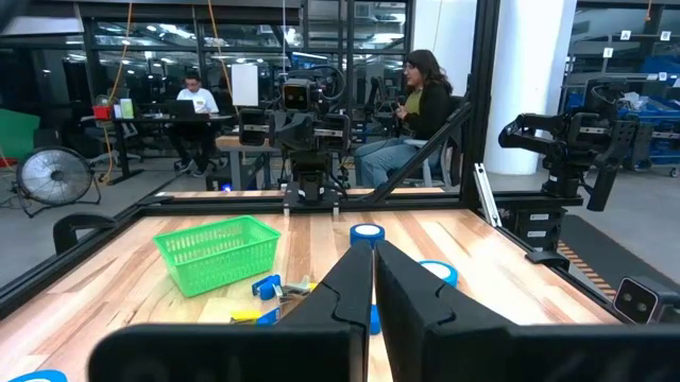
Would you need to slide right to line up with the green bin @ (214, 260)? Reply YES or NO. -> NO.
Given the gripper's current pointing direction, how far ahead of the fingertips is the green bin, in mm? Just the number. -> 291
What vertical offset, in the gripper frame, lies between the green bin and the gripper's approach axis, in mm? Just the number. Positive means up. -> -176
